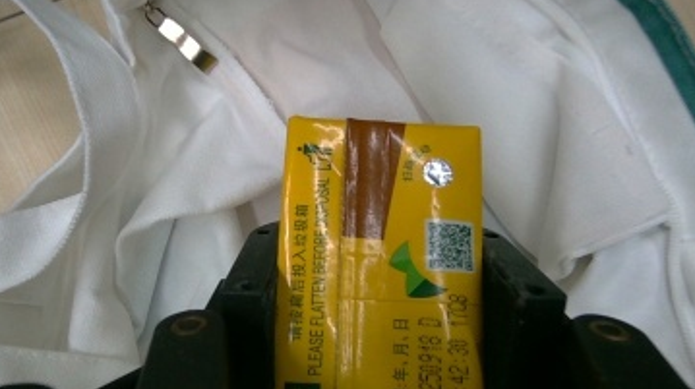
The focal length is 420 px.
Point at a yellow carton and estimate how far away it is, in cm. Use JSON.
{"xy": [378, 333], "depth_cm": 7.7}
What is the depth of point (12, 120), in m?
0.186
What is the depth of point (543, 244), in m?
0.166
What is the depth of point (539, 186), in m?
0.177
